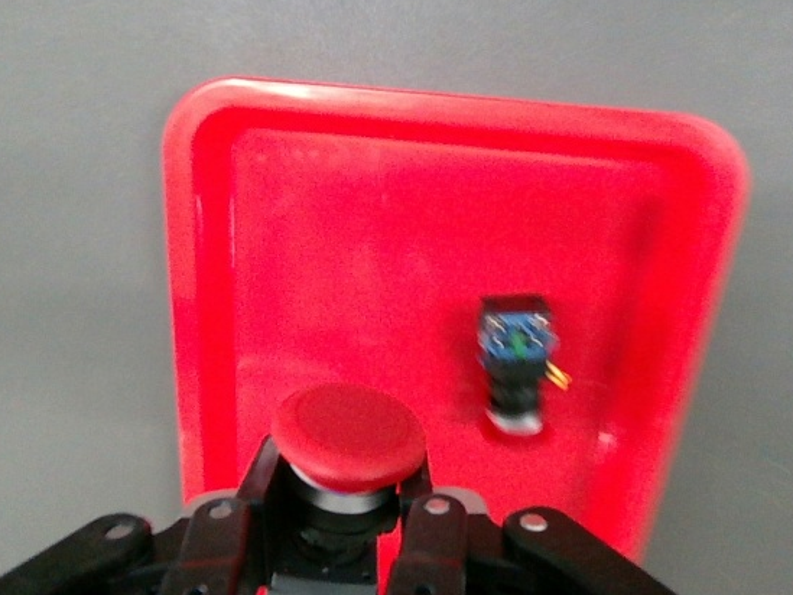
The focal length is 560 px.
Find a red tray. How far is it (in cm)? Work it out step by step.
Pixel: (344, 221)
Endpoints: (169, 271), (703, 342)
Span in pixels = √((703 - 169)² + (342 - 271)²) = 539 px
Physical span ≈ 26.7 cm
Depth = focal length × physical span / span in pixels = 560 × 26.7 / 539 = 27.7 cm
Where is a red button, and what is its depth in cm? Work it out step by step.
Pixel: (348, 435)
Endpoints: (273, 439), (425, 439)
Span in pixels = 425 - 273 = 152 px
Physical span ≈ 3.8 cm
Depth = focal length × physical span / span in pixels = 560 × 3.8 / 152 = 14.0 cm
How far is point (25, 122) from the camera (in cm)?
28.8
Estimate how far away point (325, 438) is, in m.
0.137
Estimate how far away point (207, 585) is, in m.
0.088
